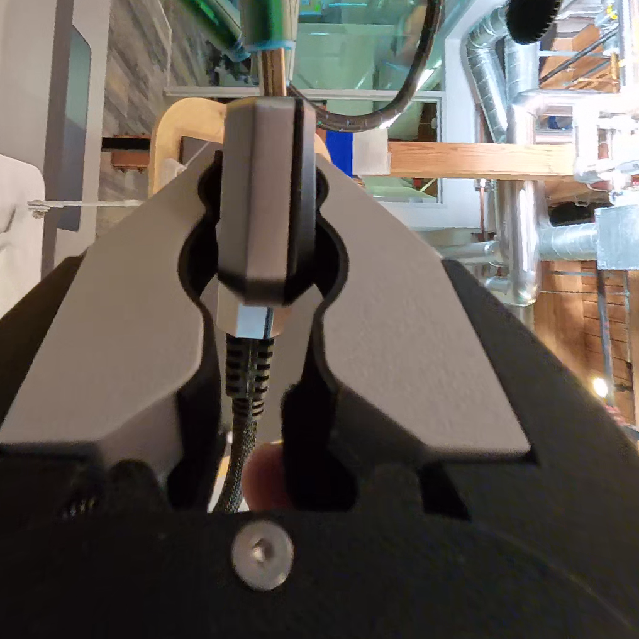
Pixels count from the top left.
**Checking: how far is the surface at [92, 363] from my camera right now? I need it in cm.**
Approximately 7.3 cm.

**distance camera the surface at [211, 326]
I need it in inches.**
3.2 in or so.

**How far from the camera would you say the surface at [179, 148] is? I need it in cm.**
40.5 cm.

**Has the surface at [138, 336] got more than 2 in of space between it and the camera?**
yes

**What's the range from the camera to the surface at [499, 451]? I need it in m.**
Looks like 0.072 m.

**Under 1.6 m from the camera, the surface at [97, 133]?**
yes

